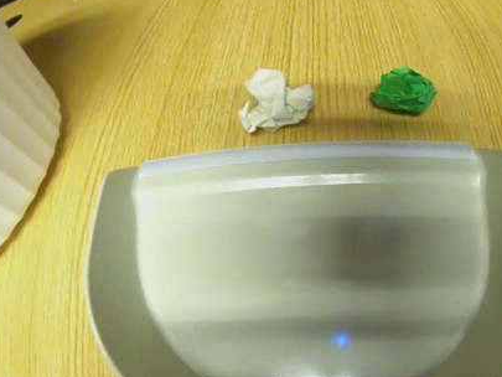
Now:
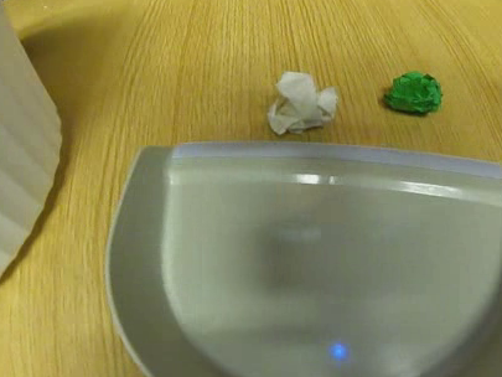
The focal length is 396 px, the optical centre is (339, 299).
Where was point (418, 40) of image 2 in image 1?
[427, 36]
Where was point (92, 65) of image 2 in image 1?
[100, 59]
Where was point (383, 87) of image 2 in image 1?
[373, 84]
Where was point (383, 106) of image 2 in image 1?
[370, 104]
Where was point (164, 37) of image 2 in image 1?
[169, 34]
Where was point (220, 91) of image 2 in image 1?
[208, 88]
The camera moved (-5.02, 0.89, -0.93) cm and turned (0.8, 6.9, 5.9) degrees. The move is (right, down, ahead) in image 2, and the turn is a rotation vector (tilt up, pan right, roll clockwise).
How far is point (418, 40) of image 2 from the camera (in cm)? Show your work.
Same point in image 1: (427, 36)
Lens distortion: too large to triangulate
Estimated depth ≈ 26.3 cm
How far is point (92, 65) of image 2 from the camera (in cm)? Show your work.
Same point in image 1: (100, 59)
Lens distortion: too large to triangulate
Estimated depth ≈ 20.5 cm
